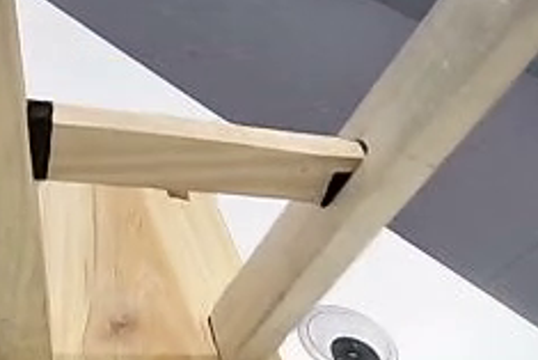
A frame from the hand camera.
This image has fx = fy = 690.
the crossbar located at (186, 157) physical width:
2.5 centimetres
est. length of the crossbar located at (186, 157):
10.7 centimetres
